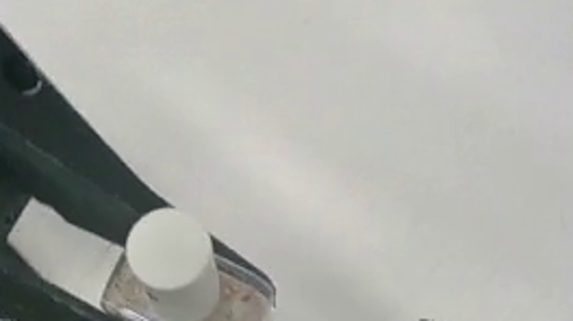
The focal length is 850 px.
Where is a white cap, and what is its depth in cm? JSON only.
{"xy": [168, 244], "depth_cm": 16.3}
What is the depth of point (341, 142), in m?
0.480
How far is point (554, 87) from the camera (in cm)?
43.2
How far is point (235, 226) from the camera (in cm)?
49.6
